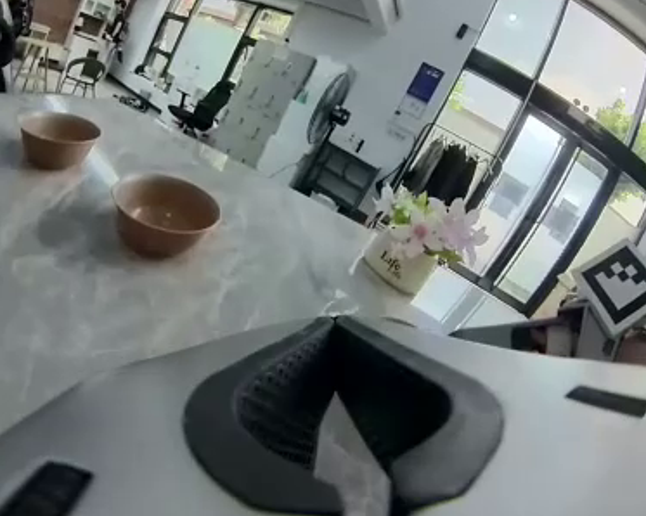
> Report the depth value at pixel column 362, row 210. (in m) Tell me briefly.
About 3.32 m.
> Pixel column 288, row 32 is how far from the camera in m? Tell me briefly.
The camera is 2.83 m from pixel column 288, row 32.
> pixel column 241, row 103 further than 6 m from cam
Nope
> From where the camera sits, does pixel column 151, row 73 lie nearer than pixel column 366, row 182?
Nope
